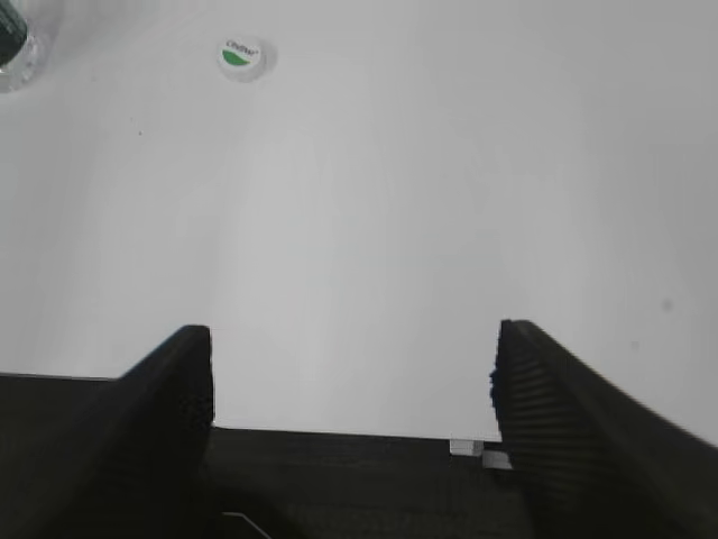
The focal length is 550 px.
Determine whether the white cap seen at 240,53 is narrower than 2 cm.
nope
